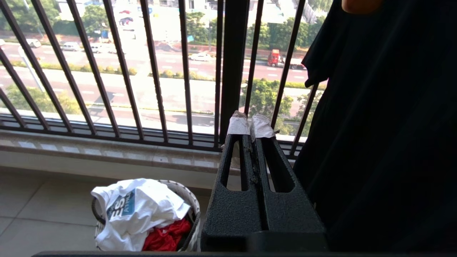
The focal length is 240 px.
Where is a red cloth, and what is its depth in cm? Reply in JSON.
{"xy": [164, 237], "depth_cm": 80.0}
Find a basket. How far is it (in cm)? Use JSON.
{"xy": [176, 186], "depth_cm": 98.1}
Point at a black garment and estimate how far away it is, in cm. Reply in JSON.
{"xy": [375, 167], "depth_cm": 42.3}
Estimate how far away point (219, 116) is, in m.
1.09
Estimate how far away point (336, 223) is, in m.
0.54
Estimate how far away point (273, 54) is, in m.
0.86
